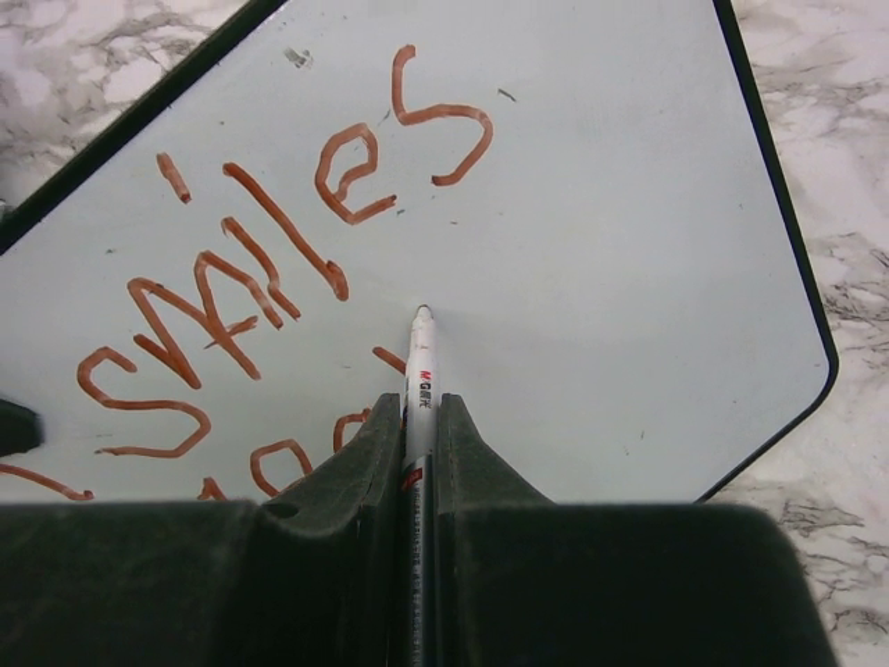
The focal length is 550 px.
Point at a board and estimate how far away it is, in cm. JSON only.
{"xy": [550, 173], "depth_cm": 17.8}
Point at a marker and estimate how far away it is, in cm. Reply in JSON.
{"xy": [418, 437], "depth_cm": 11.1}
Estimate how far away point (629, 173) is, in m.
0.188
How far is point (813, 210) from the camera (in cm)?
32.7
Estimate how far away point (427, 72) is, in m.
0.155
